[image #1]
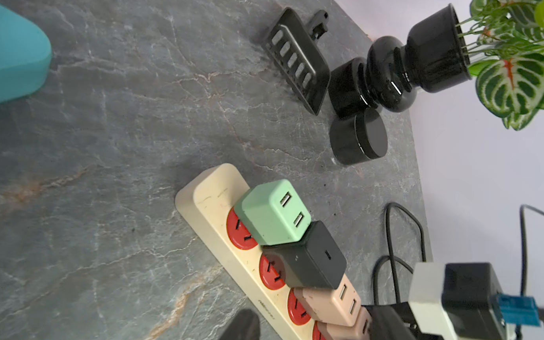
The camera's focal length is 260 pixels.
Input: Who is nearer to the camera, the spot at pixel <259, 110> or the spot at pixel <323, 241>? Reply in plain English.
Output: Of the spot at pixel <259, 110> and the spot at pixel <323, 241>, the lower depth value goes to the spot at pixel <323, 241>.
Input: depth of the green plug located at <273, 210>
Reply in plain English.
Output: The green plug located at <273, 210> is at a depth of 17.9cm.
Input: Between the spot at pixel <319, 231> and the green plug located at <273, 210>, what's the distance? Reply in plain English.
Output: A string stretched from the spot at pixel <319, 231> to the green plug located at <273, 210> would measure 4.1cm.
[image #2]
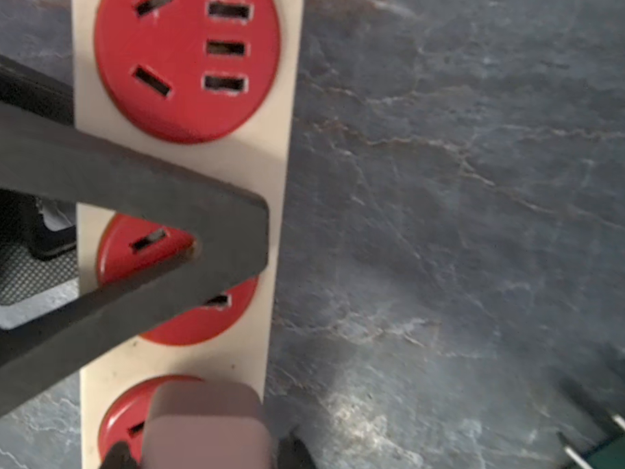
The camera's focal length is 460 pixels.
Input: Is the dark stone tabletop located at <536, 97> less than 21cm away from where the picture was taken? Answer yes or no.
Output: yes
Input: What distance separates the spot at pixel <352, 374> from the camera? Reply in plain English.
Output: The z-distance from the camera to the spot at pixel <352, 374> is 15.3cm.
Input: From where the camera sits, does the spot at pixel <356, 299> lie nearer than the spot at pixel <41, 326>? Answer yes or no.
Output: no
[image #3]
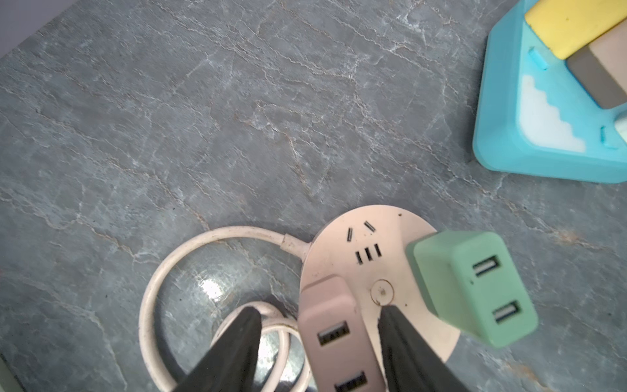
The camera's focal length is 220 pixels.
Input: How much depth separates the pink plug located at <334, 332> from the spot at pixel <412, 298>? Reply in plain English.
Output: From the viewpoint, the spot at pixel <412, 298> is farther than the pink plug located at <334, 332> by approximately 4.5cm.
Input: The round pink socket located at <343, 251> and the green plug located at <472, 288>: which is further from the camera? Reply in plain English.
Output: Of the round pink socket located at <343, 251> and the green plug located at <472, 288>, the more distant from the viewpoint is the round pink socket.
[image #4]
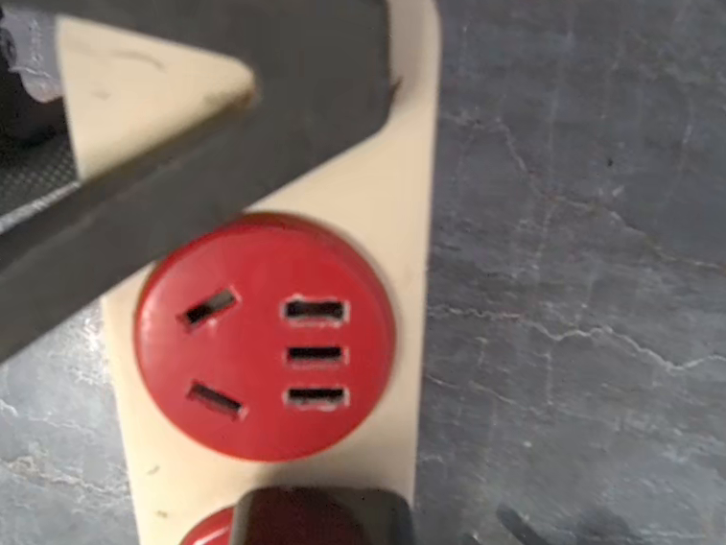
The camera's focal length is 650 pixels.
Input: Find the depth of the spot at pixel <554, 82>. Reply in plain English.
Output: The spot at pixel <554, 82> lies at roughly 15.5cm from the camera.
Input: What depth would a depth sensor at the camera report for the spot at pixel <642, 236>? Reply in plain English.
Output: From the viewpoint of this photo, the spot at pixel <642, 236> is 15.8cm away.
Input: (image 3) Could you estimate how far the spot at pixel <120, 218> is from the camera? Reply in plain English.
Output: The depth of the spot at pixel <120, 218> is 16.5cm.
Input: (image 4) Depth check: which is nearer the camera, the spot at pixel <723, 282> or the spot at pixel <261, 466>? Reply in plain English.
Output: When the spot at pixel <723, 282> and the spot at pixel <261, 466> are compared by distance to the camera, the closer is the spot at pixel <261, 466>.
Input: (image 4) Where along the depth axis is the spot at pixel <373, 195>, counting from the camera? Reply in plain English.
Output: From the lens, the spot at pixel <373, 195> is about 8.3cm away.
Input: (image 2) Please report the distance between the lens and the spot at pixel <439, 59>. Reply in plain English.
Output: The range from the camera to the spot at pixel <439, 59> is 13.3cm.
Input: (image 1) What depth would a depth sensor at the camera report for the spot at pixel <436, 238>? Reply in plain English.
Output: The spot at pixel <436, 238> is at a depth of 61.7cm.
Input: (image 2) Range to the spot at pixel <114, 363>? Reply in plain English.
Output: Looking through the camera, the spot at pixel <114, 363> is about 10.0cm away.
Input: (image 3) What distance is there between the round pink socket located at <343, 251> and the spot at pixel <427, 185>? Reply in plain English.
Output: Going straight from the round pink socket located at <343, 251> to the spot at pixel <427, 185> covers 8.9cm.
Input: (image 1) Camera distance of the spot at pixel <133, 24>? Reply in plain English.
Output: Looking through the camera, the spot at pixel <133, 24> is about 22.4cm away.
